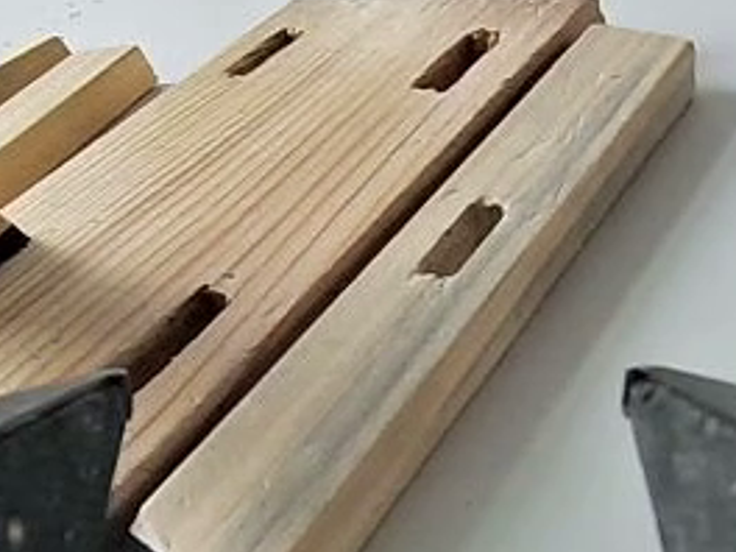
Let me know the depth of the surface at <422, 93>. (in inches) 8.8 in
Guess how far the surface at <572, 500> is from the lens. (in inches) 5.5 in
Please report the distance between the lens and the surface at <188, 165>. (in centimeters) 23.3 cm
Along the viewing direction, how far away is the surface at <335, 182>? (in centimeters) 20.3 cm
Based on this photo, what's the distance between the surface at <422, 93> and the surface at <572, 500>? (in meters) 0.121 m
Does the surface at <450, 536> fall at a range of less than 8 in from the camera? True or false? true
